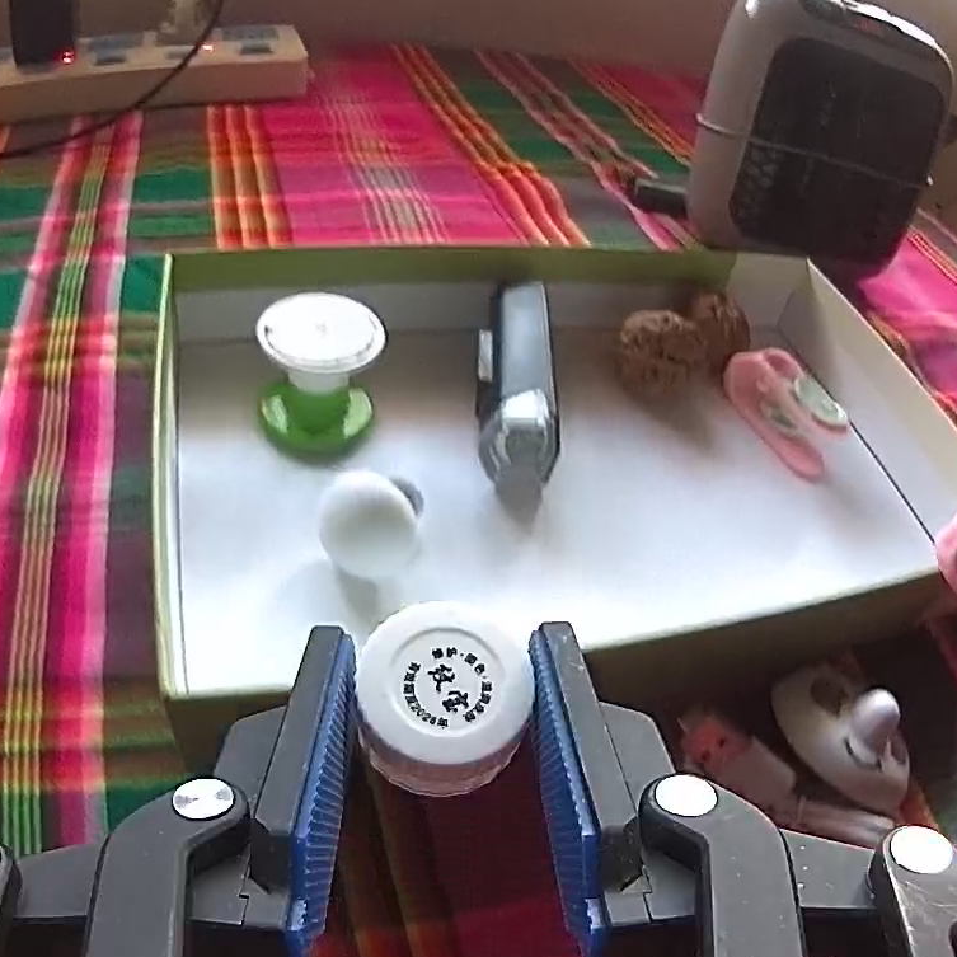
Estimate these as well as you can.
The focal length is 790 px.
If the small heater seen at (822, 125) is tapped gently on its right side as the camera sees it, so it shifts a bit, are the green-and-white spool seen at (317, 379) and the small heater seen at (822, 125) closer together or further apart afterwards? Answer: closer together
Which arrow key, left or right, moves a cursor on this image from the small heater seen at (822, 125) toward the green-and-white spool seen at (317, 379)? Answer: left
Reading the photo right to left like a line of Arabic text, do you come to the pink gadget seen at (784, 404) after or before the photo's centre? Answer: before
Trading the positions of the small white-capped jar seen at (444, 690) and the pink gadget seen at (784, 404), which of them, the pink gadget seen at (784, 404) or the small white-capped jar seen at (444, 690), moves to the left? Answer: the pink gadget
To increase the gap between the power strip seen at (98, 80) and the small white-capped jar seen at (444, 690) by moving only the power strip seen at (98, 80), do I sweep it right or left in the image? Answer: left
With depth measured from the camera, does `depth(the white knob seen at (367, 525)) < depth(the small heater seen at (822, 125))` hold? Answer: yes
